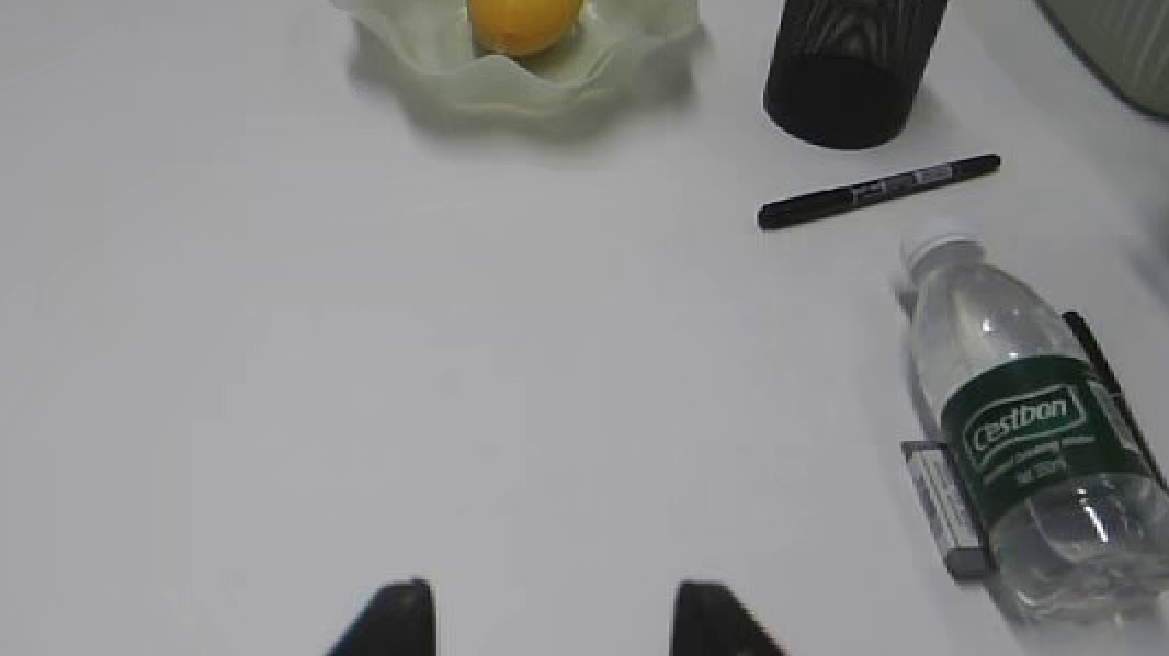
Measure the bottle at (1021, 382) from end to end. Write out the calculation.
Real span ≈ 16.4 cm
Opposite edges: (961, 230), (1111, 610)
Apparent span = sqrt((1111 - 961)^2 + (610 - 230)^2) = 409 px
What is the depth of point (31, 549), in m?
0.393
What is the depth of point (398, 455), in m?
0.427
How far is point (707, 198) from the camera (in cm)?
53.7
